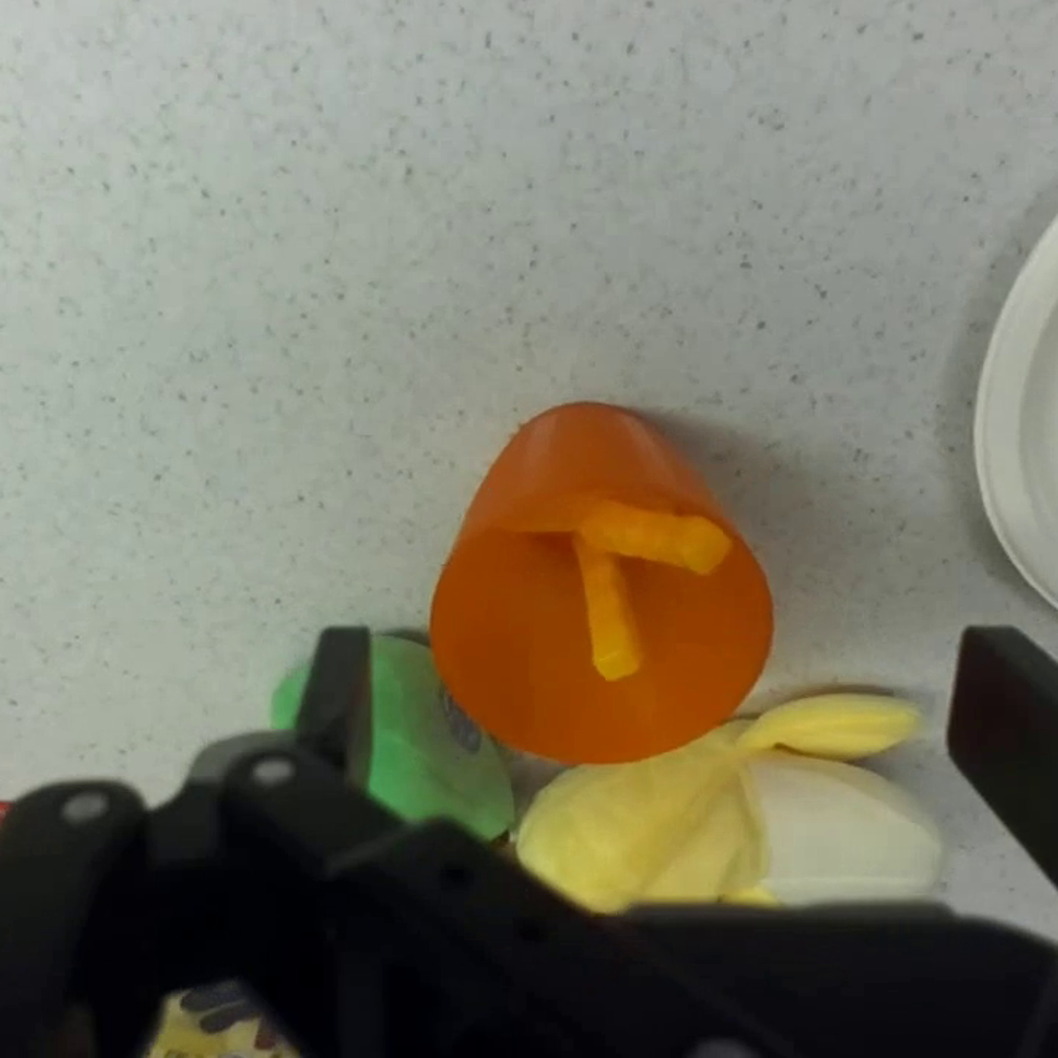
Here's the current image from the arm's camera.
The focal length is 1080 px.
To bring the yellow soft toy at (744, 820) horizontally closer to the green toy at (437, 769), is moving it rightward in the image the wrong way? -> Yes.
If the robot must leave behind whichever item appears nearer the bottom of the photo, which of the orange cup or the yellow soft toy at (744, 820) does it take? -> The orange cup.
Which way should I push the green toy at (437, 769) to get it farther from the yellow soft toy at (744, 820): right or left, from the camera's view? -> Left.
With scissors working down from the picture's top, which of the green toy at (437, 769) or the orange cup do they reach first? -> The orange cup.
